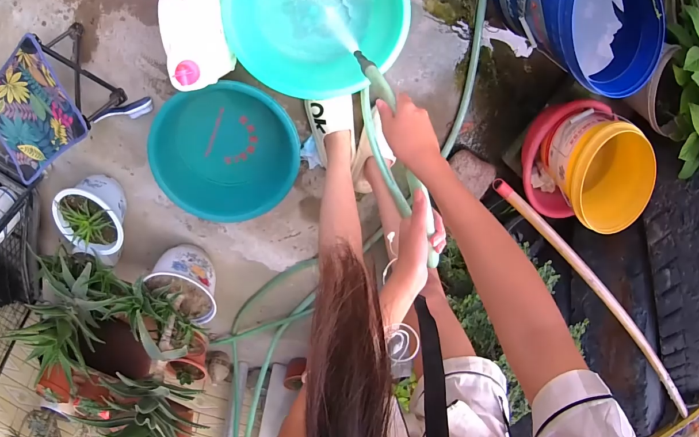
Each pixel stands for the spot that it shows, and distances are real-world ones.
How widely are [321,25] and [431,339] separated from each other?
699 millimetres

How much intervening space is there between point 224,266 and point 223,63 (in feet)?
2.163

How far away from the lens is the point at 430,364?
473mm

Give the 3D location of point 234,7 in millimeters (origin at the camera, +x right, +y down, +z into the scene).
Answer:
(-217, -421, 586)

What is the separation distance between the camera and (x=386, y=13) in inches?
27.27

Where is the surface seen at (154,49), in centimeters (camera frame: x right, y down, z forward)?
(-47.4, -42.1, 71.0)

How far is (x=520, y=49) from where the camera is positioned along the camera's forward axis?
1.187 metres

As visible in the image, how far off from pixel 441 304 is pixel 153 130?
28.02 inches

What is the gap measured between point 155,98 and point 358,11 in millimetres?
547

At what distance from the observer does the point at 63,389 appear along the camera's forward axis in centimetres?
70.8

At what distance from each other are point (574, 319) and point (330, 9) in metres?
1.075

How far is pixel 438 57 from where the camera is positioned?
0.838m

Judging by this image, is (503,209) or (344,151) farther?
(503,209)

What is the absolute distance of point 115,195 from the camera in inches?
32.15

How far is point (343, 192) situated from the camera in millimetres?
766

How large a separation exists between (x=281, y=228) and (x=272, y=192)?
0.246 metres

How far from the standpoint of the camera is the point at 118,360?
0.980 metres

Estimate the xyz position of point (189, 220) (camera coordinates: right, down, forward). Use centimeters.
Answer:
(-47.9, 0.9, 99.1)

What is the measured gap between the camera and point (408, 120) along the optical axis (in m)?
0.404
